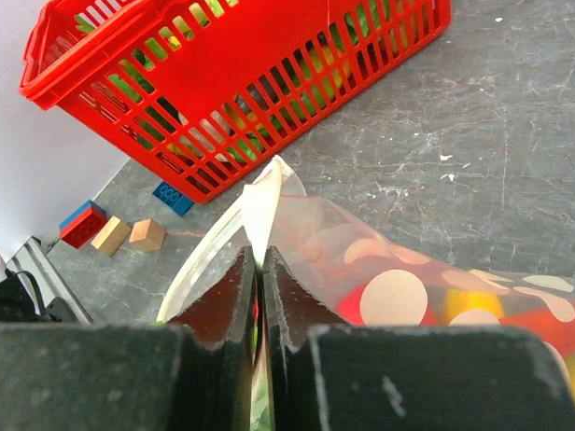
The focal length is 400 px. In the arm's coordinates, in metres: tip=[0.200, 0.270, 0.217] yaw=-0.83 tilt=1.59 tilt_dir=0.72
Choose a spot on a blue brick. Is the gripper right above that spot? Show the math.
Blue brick: pixel (181, 207)
Spot straight below the gripper: (399, 397)
Error right in the image ~ -0.224 m
Error up in the image ~ 0.262 m
Image right, in the arm's axes = (cos(yaw), sin(yaw)) = (cos(-0.83), sin(-0.83)) = (0.675, -0.738)
Image up, in the arm's axes = (-sin(yaw), cos(yaw)) = (0.738, 0.675)
Move = error right * image right + error up * image up = -0.224 * (0.675, -0.738) + 0.262 * (0.738, 0.675) = (0.042, 0.342) m
Goal = tip + move = (0.200, 0.270) + (0.042, 0.342) = (0.242, 0.612) m
Distance to move = sqrt(0.042**2 + 0.342**2) = 0.345 m
Lined up (within 0.02 m)? 0.345 >= 0.02, so no
